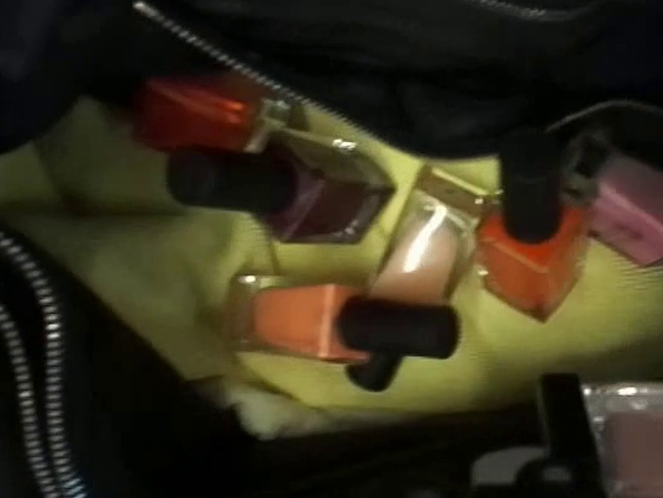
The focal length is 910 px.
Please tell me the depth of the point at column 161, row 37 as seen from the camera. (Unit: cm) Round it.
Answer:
25 cm
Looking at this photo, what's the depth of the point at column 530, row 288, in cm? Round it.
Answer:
28 cm
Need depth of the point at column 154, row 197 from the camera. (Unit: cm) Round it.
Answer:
32 cm
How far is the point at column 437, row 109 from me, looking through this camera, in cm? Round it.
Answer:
28 cm
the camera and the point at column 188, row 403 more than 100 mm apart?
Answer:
yes
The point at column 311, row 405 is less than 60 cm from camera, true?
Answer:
yes
